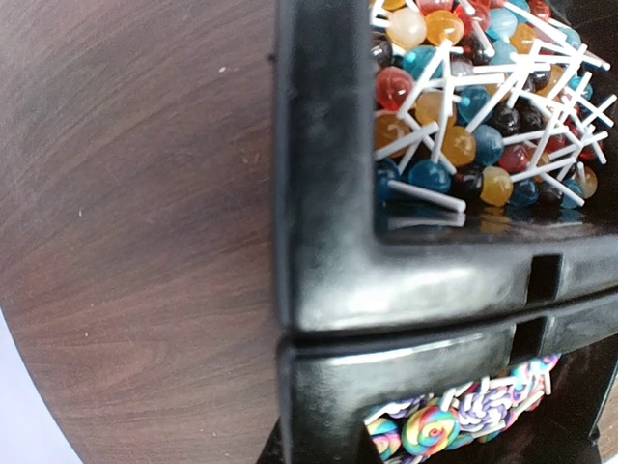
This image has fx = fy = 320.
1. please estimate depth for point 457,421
Roughly 11.5 cm.
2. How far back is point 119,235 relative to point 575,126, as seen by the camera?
7.1 cm more distance.
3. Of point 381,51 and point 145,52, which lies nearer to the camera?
Point 381,51 sits closer.
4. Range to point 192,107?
Point 192,107 sits about 16.4 cm away.
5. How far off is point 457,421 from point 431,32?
Roughly 15.3 cm.
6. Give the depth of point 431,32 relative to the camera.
9.5 cm, roughly.
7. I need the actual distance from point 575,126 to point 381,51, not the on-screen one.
Looks like 9.2 cm.
